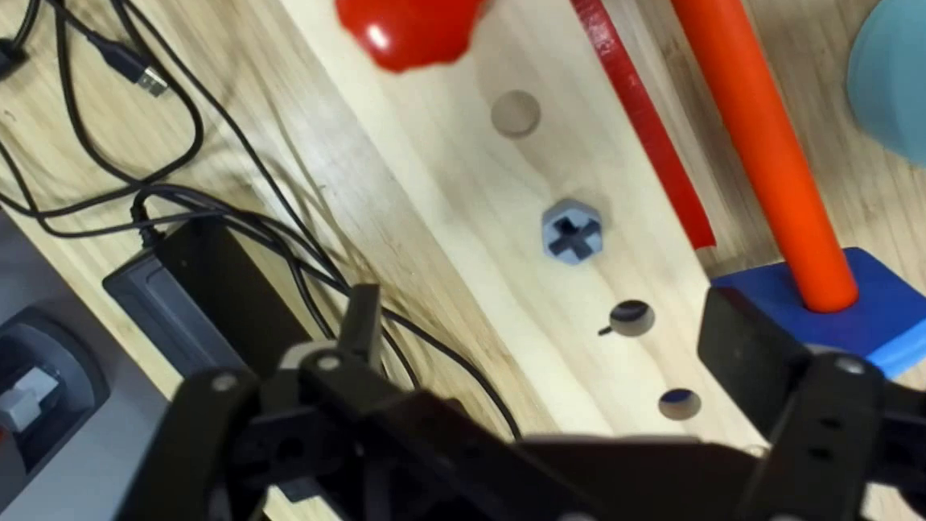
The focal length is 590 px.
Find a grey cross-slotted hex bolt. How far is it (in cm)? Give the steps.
Pixel: (573, 232)
Opposite edges: (572, 199), (572, 264)
Span in the image = 264 - 199 = 65 px
True span ~ 2.0 cm
Depth = focal length * true span / span in the image = 590 * 2.0 / 65 = 18.2 cm
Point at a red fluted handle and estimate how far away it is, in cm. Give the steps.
Pixel: (411, 5)
Opposite edges: (335, 7), (486, 7)
Span in the image = 486 - 335 = 151 px
True span ~ 2.3 cm
Depth = focal length * true span / span in the image = 590 * 2.3 / 151 = 9.0 cm
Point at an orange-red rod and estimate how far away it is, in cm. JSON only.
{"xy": [761, 121], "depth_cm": 21.0}
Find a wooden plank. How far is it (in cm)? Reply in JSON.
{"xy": [482, 192], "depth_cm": 18.2}
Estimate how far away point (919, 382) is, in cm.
32.4
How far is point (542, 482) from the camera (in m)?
0.076
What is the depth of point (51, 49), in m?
0.311
